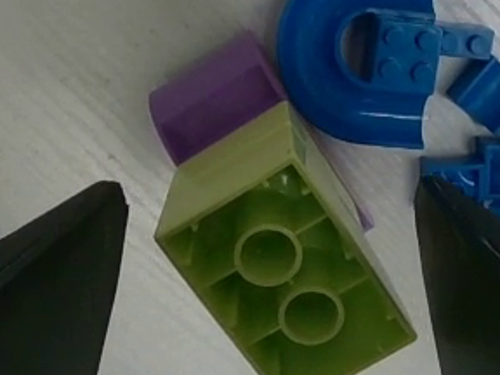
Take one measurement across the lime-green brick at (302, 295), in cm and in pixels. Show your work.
Physical size ≈ 5.7 cm
Edge pixels: (208, 149), (353, 374)
Size in the image = sqrt((353 - 208)^2 + (374 - 149)^2) = 268 px
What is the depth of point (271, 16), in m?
0.180
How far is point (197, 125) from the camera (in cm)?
16.6
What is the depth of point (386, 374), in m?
0.212
